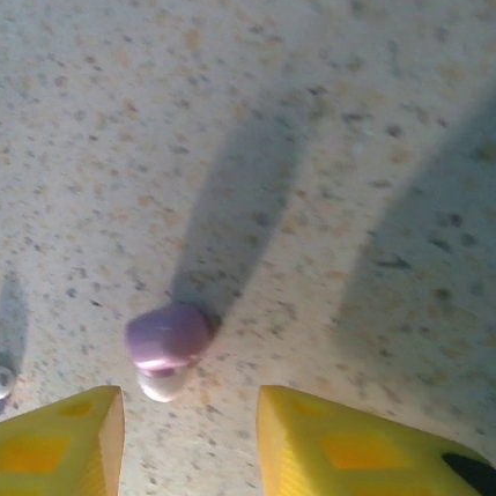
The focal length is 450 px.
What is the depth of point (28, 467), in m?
0.072
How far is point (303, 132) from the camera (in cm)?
8.6
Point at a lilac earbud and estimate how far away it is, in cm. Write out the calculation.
Pixel: (167, 338)
Edge pixels: (135, 365), (210, 338)
Span in the image = √((210 - 135)² + (365 - 338)²) = 80 px
True span ≈ 1.9 cm
Depth = focal length · true span / span in the image = 450 · 1.9 / 80 = 10.7 cm
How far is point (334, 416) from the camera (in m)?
0.075
